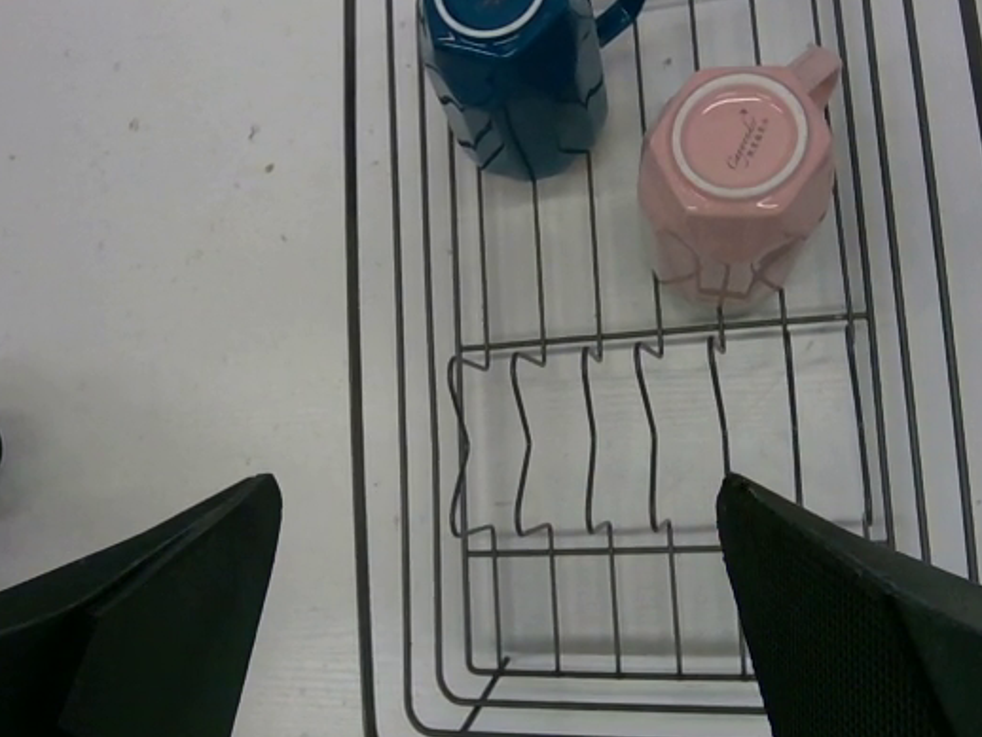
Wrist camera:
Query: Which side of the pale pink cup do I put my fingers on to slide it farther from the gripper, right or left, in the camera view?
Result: left
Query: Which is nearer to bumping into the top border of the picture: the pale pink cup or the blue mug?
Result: the blue mug
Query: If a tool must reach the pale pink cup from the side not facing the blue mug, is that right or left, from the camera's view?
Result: right
